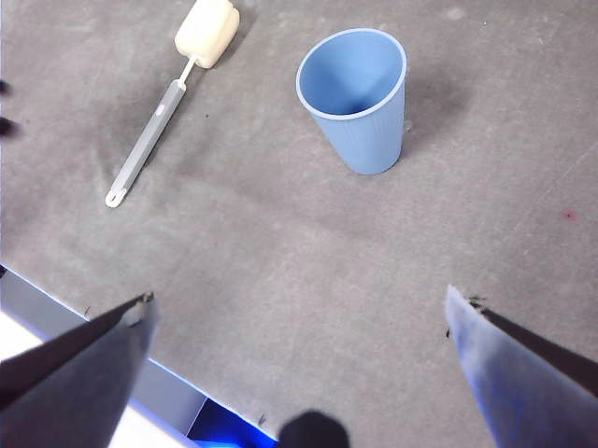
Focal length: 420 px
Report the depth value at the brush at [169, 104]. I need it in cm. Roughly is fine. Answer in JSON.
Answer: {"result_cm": 50}
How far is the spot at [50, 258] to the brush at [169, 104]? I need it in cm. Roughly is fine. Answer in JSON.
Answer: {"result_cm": 22}
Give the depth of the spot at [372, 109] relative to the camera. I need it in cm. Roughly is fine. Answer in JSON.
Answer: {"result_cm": 30}
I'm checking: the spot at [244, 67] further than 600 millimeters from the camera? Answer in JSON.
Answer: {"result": false}
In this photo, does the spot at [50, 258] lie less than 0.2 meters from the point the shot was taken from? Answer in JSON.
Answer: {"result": false}
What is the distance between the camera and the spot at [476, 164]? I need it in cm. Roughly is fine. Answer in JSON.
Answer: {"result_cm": 37}
